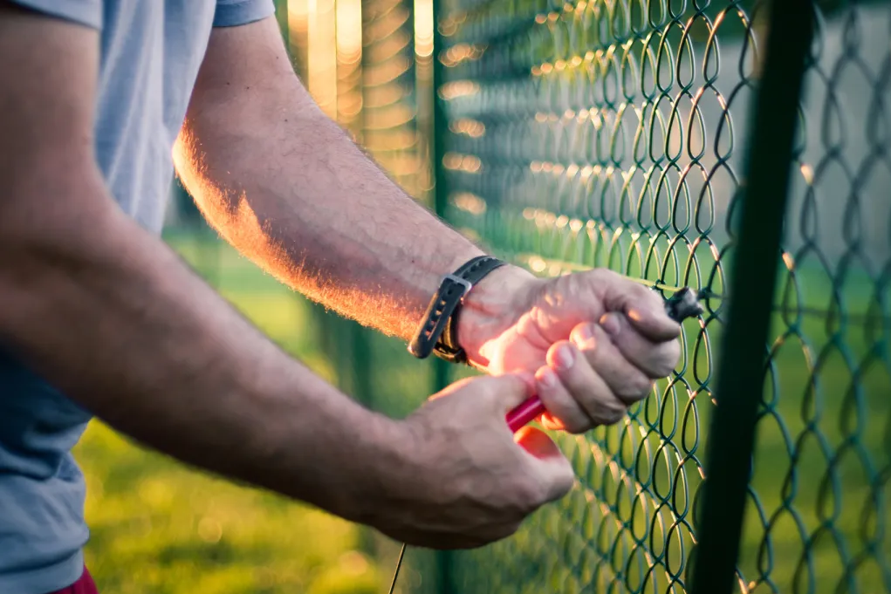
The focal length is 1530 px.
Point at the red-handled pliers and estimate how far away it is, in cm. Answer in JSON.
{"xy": [674, 309], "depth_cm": 83.4}
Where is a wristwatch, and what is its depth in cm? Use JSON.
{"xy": [448, 310], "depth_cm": 94.2}
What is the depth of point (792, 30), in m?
0.662
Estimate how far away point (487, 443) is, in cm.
78.1
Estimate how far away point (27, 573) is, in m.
0.906
